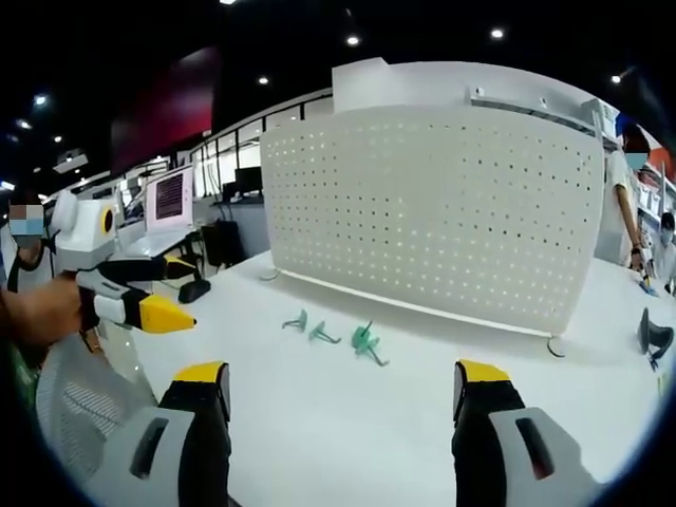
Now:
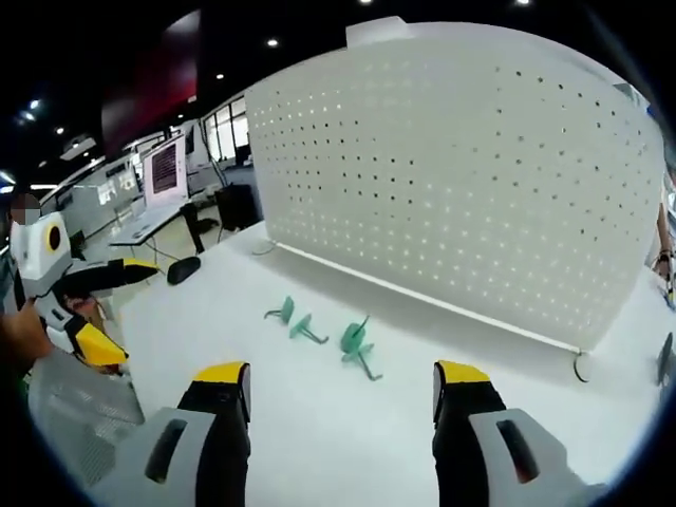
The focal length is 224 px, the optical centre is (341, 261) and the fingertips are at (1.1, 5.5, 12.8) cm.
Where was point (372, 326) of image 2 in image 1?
[375, 328]
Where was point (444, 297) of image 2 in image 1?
[429, 304]
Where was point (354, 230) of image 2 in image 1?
[354, 256]
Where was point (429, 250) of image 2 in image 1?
[416, 267]
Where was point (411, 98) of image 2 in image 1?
[391, 152]
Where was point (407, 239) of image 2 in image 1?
[398, 259]
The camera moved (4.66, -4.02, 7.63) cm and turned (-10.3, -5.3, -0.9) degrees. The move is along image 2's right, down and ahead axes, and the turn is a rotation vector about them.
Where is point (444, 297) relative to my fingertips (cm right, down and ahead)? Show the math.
Match in image 1: (429, 304)
Lens distortion: small
Without the rotation = (429, 304) rotated by (10.3, 5.3, 0.9) degrees = (452, 266)
Parallax in y = 266 - 297 = -31 px
Pixels from centre = 266 - 261 = 5 px
Depth = (focal length * move down - pixels from centre * move ahead) / parallax = (224 * (-4.02) - 5 * 7.63) / (-31) = (-900.48 - 38.15) / (-31) = -938.63 / (-31) = 30.3 cm
Right of the camera: about 15.2 cm
Down from the camera: about 5.3 cm
From the fingertips = (right, down, depth) - fingertips = (15.2, 5.3, 30.3) - (1.1, 5.5, 12.8) = (14.1, -0.2, 17.5) cm
Between the fingers? no
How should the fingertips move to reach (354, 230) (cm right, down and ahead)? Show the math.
Match in image 1: (354, 256)
Lens distortion: small
Without the rotation = (354, 256) rotated by (10.3, 5.3, 0.9) degrees = (376, 215)
Parallax in x = 376 - 354 = 22 px
Pixels from centre = 376 - 341 = 35 px
Depth = (focal length * move right - pixels from centre * move ahead) / parallax = (224 * 4.66 - 35 * 7.63) / 22 = (1043.84 - 267.05) / 22 = 776.79 / 22 = 35.3 cm
Right of the camera = (x - centre x) * depth / focal length = (354 - 341) * 35.3 / 224 = 2.0 cm
Down from the camera = (y - centre y) * depth / focal length = (230 - 261) * 35.3 / 224 = -4.9 cm
From the fingertips = (right, down, depth) - fingertips = (2.0, -4.9, 35.3) - (1.1, 5.5, 12.8) = (0.9, -10.4, 22.5) cm
Between the fingers? no
